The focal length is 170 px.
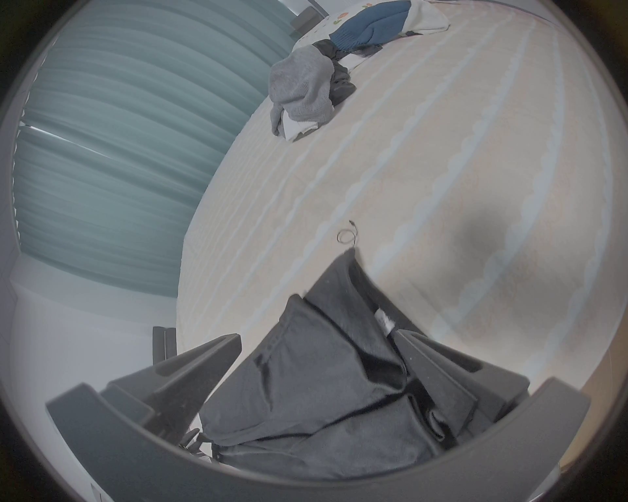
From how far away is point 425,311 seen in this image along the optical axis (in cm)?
11.5

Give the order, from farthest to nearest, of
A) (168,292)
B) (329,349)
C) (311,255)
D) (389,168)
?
(168,292)
(311,255)
(389,168)
(329,349)

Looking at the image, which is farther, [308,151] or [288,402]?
[308,151]

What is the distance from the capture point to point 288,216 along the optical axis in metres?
0.262

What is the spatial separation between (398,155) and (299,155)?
7.65 inches

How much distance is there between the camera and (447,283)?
0.109 meters

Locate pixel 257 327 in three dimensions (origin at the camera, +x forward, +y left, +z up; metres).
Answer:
(0.247, 0.089, -0.120)

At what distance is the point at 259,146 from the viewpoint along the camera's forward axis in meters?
0.484

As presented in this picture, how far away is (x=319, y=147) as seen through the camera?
10.14 inches

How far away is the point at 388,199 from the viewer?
0.520 feet

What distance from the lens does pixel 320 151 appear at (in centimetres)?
25.3

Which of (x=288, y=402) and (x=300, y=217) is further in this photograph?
(x=300, y=217)

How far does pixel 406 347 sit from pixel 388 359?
0.162ft

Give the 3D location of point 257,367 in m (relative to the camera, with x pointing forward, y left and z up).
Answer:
(0.193, 0.076, -0.154)

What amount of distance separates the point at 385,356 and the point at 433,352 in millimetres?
67

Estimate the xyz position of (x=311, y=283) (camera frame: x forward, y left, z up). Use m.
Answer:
(0.197, 0.003, -0.037)

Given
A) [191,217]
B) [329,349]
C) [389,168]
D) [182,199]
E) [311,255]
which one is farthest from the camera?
[191,217]

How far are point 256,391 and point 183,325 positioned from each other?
2.285 feet

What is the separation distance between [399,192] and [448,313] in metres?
0.118

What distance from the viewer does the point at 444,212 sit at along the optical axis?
0.396 ft

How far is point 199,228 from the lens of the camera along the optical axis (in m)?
0.788

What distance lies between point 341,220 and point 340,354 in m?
0.139
